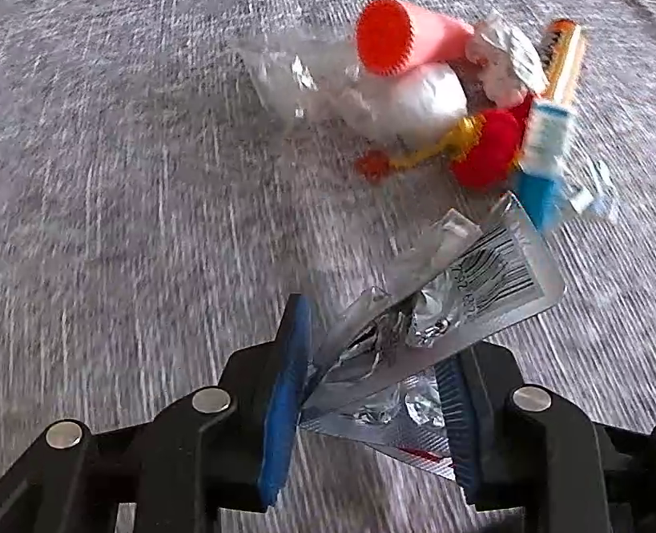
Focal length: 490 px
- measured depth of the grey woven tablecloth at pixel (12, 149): 8.6 inches
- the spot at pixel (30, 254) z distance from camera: 7.6 inches
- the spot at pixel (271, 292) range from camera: 7.5 inches
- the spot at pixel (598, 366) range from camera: 6.9 inches
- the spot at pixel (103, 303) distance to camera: 7.3 inches
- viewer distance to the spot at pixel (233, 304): 7.4 inches
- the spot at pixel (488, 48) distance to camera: 7.9 inches
